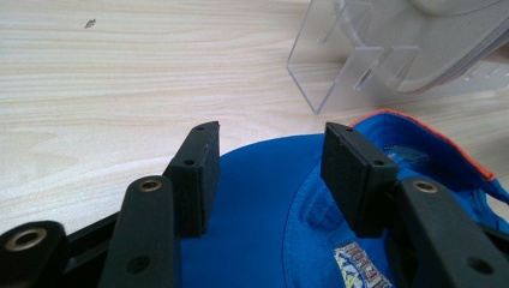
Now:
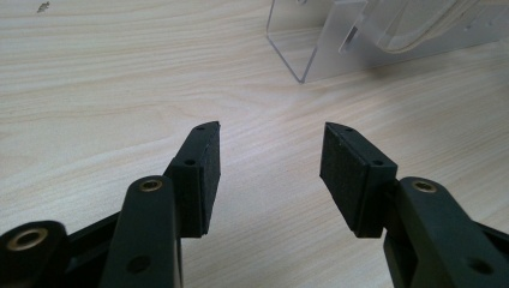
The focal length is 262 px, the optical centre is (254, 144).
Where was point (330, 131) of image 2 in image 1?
on the gripper
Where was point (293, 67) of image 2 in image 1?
[310, 98]
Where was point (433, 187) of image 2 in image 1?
on the gripper
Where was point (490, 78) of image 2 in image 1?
[488, 124]
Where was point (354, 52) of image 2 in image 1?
[367, 90]
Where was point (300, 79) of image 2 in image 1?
[316, 110]
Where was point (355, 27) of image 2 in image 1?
[370, 69]
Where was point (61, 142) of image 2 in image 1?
[100, 147]
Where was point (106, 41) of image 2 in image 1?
[143, 58]
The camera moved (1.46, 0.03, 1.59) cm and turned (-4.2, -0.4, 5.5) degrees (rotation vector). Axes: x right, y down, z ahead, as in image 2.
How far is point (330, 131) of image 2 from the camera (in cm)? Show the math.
In image 1: it moves with the camera, so can't triangulate
Estimated depth ≈ 10.4 cm
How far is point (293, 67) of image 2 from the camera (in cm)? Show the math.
In image 1: (310, 98)
Lens distortion: small
With the camera's turn undone = (310, 98) rotated by (4.2, 0.4, -5.5) degrees = (307, 72)
Shift in x = 307 - 293 = 14 px
Pixels from centre = 307 - 254 = 53 px
Depth = (focal length * move right - pixels from centre * move ahead) / shift = (262 * 1.46 - 53 * 1.59) / 14 = (382.52 - 84.27) / 14 = 298.25 / 14 = 21.3 cm
